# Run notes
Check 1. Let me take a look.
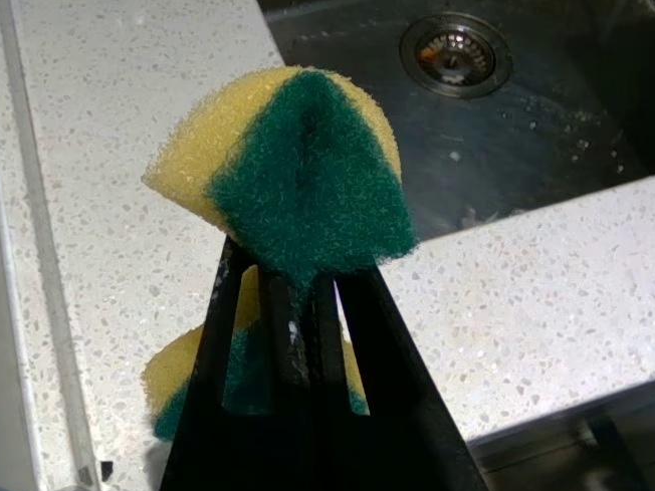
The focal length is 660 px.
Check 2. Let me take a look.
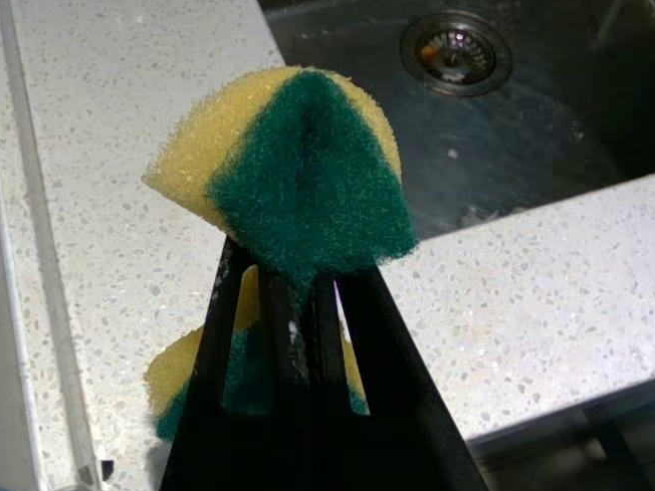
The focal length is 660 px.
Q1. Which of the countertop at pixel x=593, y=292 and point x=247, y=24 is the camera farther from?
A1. point x=247, y=24

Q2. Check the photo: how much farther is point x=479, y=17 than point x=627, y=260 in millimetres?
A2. 400

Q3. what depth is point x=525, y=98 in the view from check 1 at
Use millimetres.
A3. 709

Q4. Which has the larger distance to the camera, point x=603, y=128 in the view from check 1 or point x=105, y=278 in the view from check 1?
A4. point x=603, y=128 in the view from check 1

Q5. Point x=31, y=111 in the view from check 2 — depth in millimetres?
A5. 364

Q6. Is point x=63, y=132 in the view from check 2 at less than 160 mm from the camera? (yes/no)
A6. no

